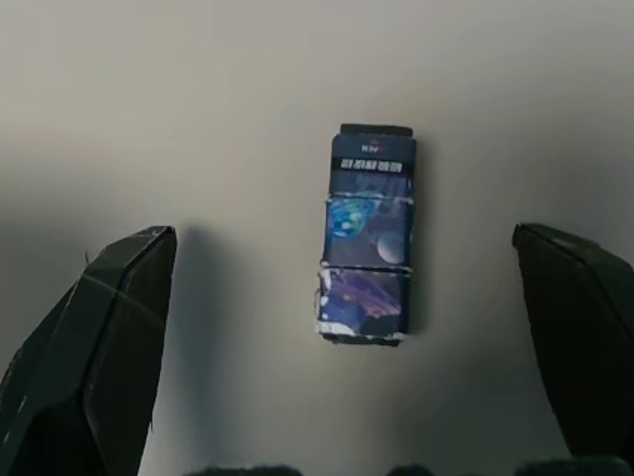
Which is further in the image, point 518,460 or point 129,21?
point 129,21

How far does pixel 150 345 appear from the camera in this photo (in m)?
0.10

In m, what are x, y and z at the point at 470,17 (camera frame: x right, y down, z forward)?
(0.036, -0.051, 0.136)

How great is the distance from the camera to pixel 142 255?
0.10 m

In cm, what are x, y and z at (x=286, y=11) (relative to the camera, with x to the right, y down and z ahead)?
(-0.7, -5.5, 14.0)

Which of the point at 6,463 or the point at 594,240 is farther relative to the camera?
the point at 594,240

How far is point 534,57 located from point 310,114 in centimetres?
5.2

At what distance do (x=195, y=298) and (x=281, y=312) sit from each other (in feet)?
0.06

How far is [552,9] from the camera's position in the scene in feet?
0.44

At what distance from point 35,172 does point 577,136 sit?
12.4cm

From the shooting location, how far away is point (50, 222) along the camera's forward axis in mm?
134

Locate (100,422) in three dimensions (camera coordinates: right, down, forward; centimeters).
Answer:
(-3.0, 2.5, 8.1)

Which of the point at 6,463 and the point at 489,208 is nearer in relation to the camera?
the point at 6,463

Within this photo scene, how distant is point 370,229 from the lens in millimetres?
107

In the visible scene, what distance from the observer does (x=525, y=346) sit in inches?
4.72

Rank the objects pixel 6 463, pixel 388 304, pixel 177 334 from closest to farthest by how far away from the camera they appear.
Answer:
pixel 6 463, pixel 388 304, pixel 177 334

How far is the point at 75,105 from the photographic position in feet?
0.46

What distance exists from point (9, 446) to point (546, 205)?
10.6 cm

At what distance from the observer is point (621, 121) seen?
0.420 ft

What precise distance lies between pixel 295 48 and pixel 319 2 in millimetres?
13

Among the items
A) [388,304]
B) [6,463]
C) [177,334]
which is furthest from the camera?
[177,334]

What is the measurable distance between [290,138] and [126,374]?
2.57 inches

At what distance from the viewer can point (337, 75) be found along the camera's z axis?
0.445 ft
